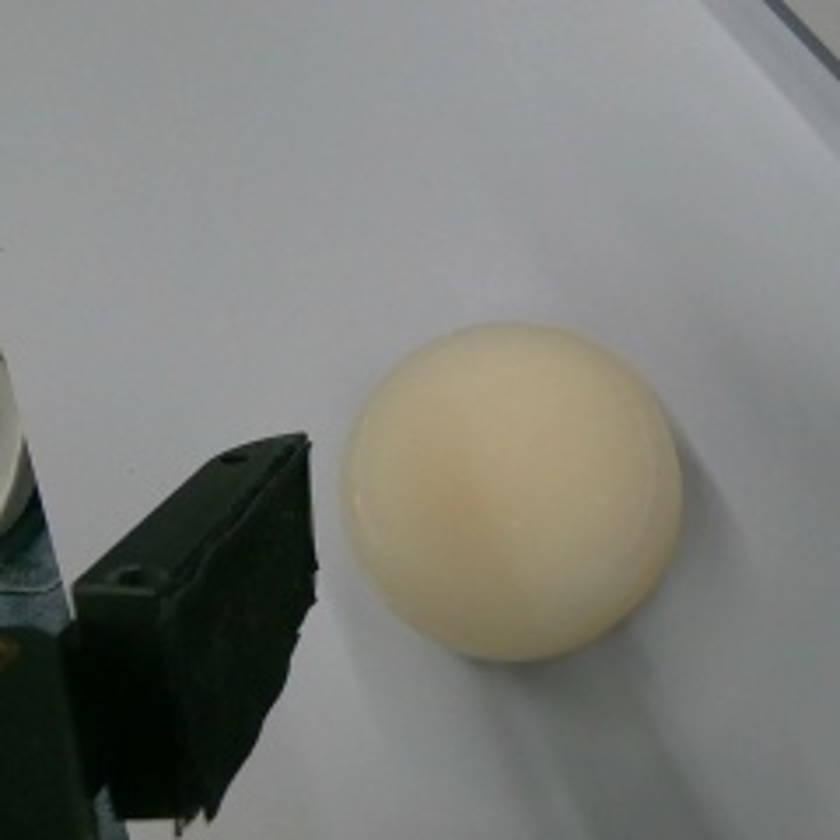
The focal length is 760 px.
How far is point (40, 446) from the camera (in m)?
0.19
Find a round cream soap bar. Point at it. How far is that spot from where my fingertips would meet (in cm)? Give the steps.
Where the fingertips would meet: pixel (577, 464), depth ~ 11.2 cm
Round cream soap bar: pixel (509, 463), depth ~ 14.0 cm
Forward = object depth - fingertip depth = 14.0 - 11.2 = 2.8 cm
Right of the fingertips ~ -1.0 cm
Down from the fingertips ~ 0.2 cm
Straight-line distance = sqrt(forward**2 + right**2 + down**2) = sqrt(2.8**2 + (-1.0)**2 + 0.2**2) = 3.0 cm
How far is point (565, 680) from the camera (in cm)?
15.9
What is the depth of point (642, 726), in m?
0.15
